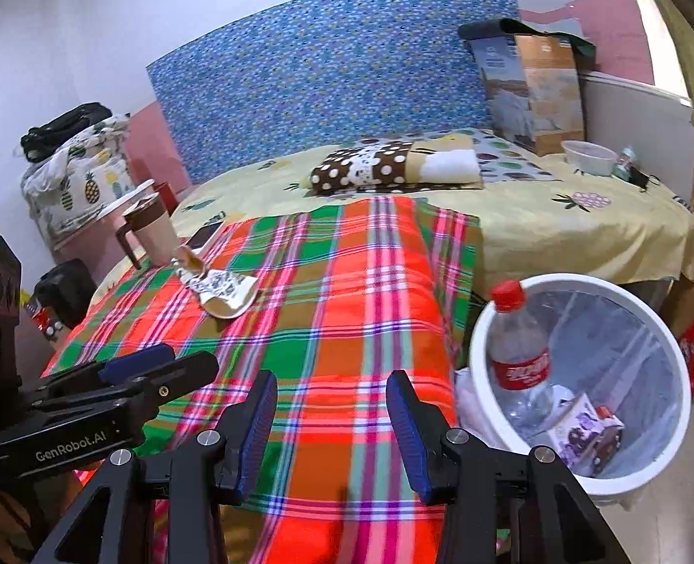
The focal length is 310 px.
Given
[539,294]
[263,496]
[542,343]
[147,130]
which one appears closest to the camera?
[263,496]

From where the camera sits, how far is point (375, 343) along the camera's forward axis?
0.266 meters

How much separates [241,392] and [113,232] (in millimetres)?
1163

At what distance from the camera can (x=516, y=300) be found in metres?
0.230

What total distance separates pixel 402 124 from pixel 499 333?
4.453 ft

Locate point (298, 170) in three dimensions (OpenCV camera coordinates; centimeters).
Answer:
(-19.3, -46.1, 119.1)

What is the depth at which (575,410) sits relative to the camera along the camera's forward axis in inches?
8.18

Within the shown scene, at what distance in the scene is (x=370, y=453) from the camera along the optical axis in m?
0.181

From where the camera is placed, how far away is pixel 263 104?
4.220 feet

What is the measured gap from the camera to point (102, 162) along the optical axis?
2.922 ft

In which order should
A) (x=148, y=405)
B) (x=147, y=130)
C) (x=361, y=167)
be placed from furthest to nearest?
1. (x=147, y=130)
2. (x=361, y=167)
3. (x=148, y=405)

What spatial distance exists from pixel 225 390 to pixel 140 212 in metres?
0.418

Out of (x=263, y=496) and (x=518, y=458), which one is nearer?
(x=518, y=458)

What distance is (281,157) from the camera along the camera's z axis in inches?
56.15

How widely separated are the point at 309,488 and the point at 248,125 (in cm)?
158.1

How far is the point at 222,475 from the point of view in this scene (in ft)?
0.204

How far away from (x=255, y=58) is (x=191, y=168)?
2.322ft

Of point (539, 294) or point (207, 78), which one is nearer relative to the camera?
point (539, 294)

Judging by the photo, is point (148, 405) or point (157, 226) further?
point (157, 226)

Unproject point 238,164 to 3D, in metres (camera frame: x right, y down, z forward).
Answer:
(-0.566, -0.634, 1.471)

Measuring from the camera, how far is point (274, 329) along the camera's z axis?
1.001ft

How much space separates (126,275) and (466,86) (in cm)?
154.6

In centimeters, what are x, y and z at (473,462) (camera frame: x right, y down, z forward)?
(3.4, 4.6, 6.4)
